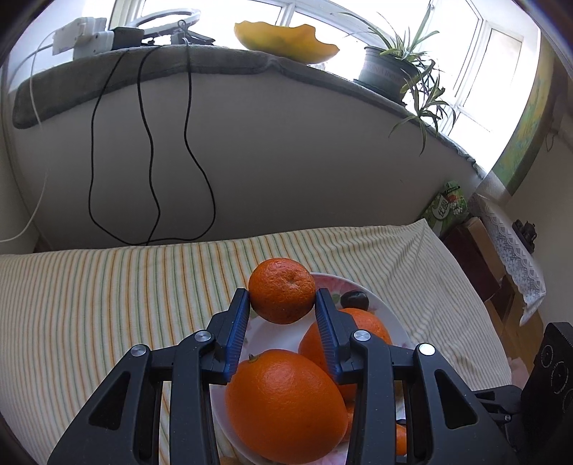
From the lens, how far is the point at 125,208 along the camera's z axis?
0.960ft

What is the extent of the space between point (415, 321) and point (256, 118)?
36.3cm

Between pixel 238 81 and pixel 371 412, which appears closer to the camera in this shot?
pixel 371 412

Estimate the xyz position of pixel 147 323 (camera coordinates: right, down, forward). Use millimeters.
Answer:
(-117, 77, 146)

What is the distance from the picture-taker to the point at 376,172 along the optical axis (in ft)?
1.616

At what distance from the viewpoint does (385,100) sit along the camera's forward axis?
0.348 metres

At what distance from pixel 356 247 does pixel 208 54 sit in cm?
33.2

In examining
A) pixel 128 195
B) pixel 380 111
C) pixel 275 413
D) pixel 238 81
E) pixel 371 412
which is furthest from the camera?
pixel 380 111

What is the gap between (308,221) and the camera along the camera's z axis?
0.538 m

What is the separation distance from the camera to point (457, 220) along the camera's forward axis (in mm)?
654

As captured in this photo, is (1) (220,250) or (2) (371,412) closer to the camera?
(2) (371,412)

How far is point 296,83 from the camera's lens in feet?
0.917

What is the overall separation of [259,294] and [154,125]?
271mm

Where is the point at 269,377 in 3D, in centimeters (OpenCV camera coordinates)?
(-0.8, 6.9, 8.8)

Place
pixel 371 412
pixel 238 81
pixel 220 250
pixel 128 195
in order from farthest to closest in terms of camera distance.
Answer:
pixel 128 195 > pixel 238 81 > pixel 220 250 > pixel 371 412

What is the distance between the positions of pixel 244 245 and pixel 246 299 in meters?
0.134

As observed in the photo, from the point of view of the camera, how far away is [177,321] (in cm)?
15.9

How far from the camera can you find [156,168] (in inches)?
10.91

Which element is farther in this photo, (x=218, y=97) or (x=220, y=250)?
(x=218, y=97)

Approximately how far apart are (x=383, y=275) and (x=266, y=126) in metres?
0.279

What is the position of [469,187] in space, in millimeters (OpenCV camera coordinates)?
(877, -224, 768)

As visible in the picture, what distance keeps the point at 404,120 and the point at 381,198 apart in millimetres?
287

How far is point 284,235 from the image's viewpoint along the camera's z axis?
26.7 cm
